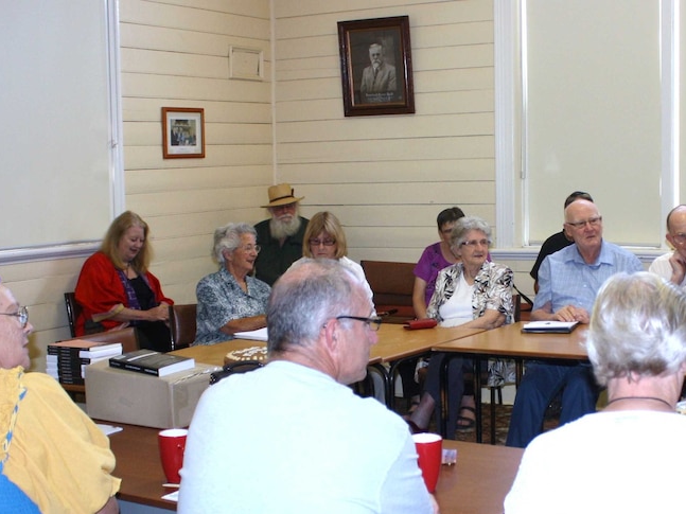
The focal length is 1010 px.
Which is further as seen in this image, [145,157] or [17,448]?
[145,157]

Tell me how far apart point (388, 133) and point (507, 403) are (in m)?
2.04

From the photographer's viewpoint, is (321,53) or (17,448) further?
(321,53)

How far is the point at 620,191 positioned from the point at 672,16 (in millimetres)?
1104

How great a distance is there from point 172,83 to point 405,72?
5.21ft

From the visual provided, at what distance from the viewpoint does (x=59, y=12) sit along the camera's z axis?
19.4 feet

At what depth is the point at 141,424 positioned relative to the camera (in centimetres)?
316

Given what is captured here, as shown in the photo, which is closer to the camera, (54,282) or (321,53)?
(54,282)

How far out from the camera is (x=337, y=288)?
2.09 meters

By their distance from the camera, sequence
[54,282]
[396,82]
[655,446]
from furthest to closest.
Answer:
[396,82]
[54,282]
[655,446]

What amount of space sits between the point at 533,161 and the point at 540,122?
0.26 metres

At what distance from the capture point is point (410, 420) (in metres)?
2.78

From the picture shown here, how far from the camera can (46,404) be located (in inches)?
87.6

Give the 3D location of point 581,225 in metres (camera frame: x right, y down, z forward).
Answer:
(1.19, -0.16, 5.11)

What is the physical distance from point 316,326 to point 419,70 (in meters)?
5.16

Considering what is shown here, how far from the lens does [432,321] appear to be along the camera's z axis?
518 centimetres

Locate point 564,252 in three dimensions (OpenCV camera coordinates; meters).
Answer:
(1.15, -0.02, 5.28)

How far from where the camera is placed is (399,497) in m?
1.81

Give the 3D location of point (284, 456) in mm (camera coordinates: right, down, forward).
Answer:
(-104, 355, 1804)

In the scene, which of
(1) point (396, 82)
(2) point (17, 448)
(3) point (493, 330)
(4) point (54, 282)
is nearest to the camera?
(2) point (17, 448)

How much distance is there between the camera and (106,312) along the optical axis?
5.74 meters

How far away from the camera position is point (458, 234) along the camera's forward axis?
5.44 metres

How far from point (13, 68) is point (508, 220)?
3.26 meters
